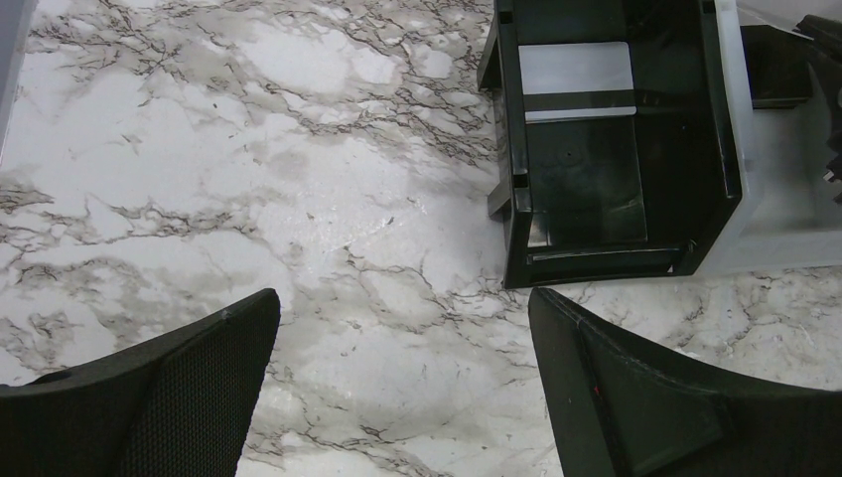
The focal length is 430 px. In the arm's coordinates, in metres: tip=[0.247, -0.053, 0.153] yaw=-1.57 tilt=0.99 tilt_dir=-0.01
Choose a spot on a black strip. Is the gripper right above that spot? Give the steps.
Black strip: pixel (589, 99)
Spot straight below the gripper: (408, 296)
Offset right in the image ≈ 0.126 m
Offset up in the image ≈ 0.135 m
Image right, in the arm's axes = (cos(yaw), sin(yaw)) = (cos(-1.57), sin(-1.57)) = (0.001, -1.000)
Image up, in the arm's axes = (-sin(yaw), cos(yaw)) = (1.000, 0.001)
Move = offset right × image right + offset up × image up = 0.126 × (0.001, -1.000) + 0.135 × (1.000, 0.001) = (0.135, -0.126) m
Goal = tip + move = (0.247, -0.053) + (0.135, -0.126) = (0.382, -0.179) m
Distance to move = √(0.135² + (-0.126)²) = 0.185 m
Lined up (within 0.02 m)? 0.185 ≥ 0.02, so no
